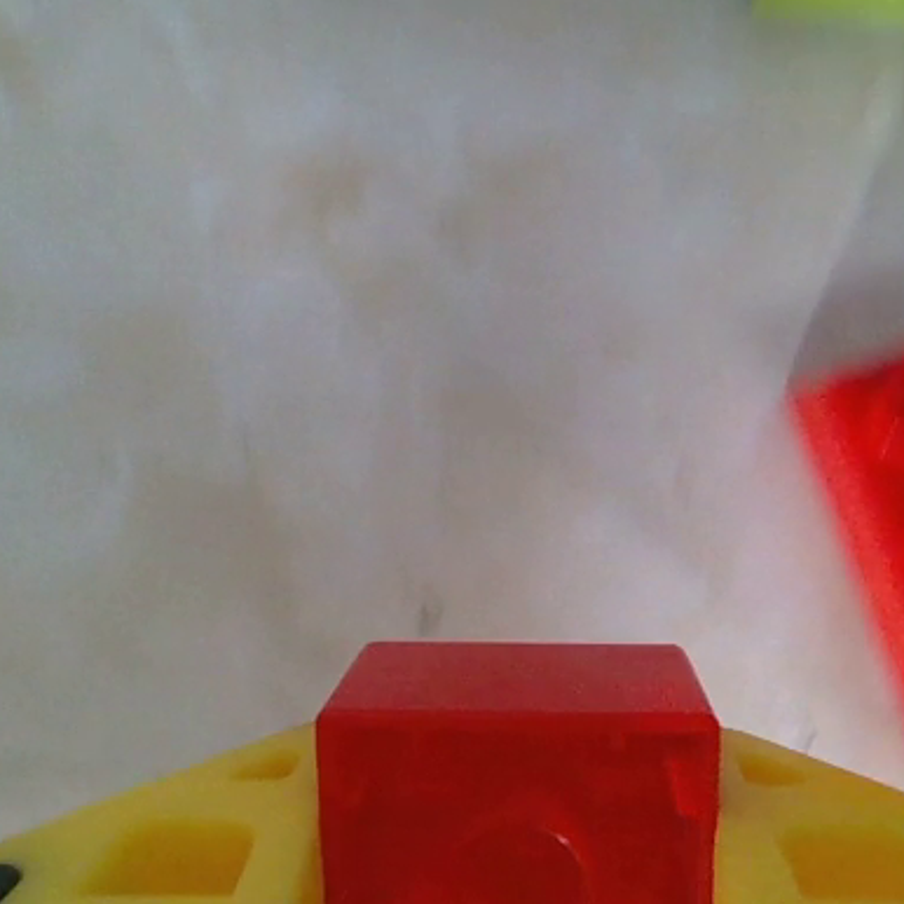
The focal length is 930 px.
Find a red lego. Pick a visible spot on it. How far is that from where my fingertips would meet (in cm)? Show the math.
Where the fingertips would meet: pixel (519, 774), depth ≈ 9.4 cm
Red lego: pixel (516, 792), depth ≈ 6.9 cm
Ahead = object depth - fingertip depth = 6.9 - 9.4 = -2.5 cm
Right of the fingertips ≈ 0.0 cm
Down from the fingertips ≈ -0.8 cm
Total distance = √(ahead² + right² + down²) = √((-2.5)² + 0.0² + (-0.8)²) = 2.6 cm
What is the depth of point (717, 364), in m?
0.141
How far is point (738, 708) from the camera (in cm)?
13.8
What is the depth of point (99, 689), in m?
0.138
